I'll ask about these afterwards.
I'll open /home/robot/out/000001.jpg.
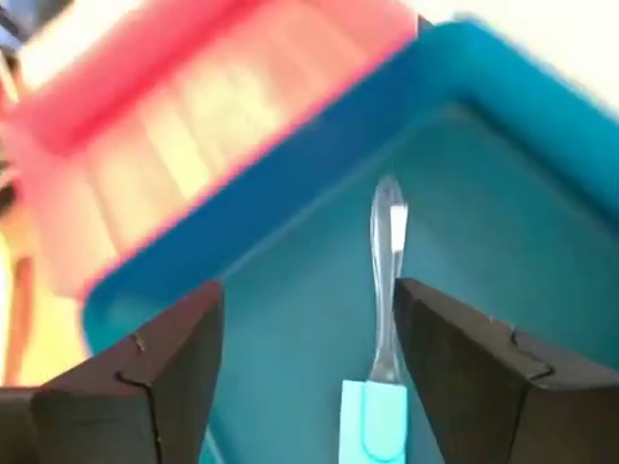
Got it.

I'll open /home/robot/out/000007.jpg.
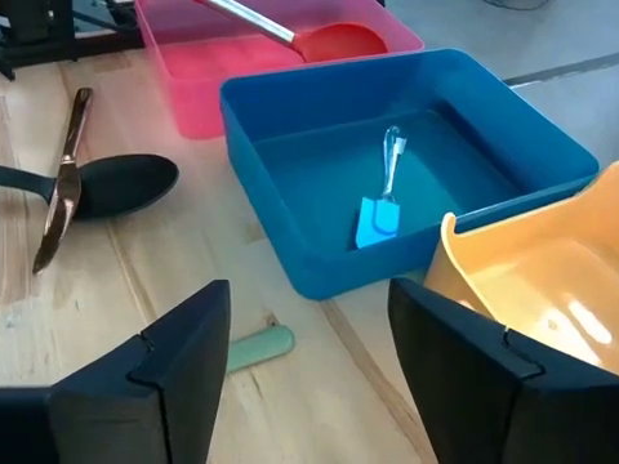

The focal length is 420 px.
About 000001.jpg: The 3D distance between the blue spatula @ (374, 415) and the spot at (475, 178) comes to 14 cm.
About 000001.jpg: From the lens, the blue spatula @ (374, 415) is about 21 cm away.
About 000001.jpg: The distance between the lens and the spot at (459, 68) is 24 cm.
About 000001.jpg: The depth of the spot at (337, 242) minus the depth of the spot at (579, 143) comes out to 6 cm.
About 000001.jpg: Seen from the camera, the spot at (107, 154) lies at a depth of 36 cm.
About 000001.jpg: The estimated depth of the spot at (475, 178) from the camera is 25 cm.
